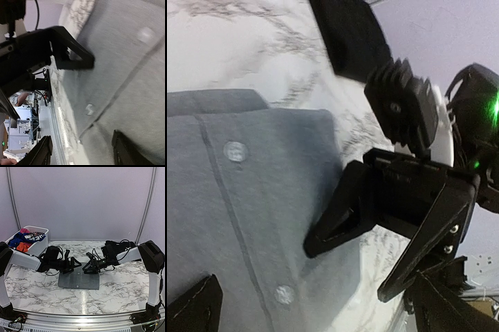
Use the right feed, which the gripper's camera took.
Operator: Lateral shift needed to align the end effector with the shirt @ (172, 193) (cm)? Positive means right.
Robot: -7.1
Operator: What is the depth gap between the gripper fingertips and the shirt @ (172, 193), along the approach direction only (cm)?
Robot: 2.3
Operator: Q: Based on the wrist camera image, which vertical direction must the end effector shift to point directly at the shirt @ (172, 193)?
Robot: up
